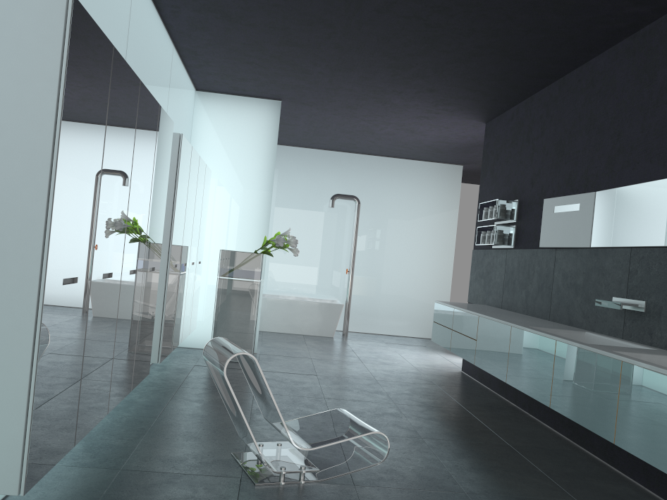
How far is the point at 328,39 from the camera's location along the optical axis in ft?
21.4

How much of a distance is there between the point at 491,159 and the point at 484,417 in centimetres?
403

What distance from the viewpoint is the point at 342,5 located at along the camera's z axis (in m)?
5.63

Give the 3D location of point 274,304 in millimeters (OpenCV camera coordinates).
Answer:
(-1124, 1036, 11902)

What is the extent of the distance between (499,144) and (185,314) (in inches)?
193

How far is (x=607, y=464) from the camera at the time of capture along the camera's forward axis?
535 cm

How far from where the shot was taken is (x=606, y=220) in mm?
5706

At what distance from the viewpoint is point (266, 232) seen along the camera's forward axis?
9256 millimetres

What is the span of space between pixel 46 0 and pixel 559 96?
579 cm

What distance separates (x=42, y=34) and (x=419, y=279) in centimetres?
1120

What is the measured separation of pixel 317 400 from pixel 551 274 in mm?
2852

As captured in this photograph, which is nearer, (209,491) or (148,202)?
(209,491)

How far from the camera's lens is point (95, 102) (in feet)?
10.5

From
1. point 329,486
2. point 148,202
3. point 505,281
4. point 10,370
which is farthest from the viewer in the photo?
point 505,281

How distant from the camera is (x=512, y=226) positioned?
7945 mm

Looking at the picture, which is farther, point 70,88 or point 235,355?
point 235,355

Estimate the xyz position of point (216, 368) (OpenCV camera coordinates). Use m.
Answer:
(-0.77, 0.79, 4.13)

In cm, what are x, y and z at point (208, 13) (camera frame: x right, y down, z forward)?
(-122, -231, 611)

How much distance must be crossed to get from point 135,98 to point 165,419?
2.79 metres

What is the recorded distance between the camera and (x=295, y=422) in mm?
4751

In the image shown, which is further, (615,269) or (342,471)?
(615,269)

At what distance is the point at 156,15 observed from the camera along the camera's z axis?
6177 mm

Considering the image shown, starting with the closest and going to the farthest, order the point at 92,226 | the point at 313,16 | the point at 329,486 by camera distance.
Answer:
the point at 92,226
the point at 329,486
the point at 313,16
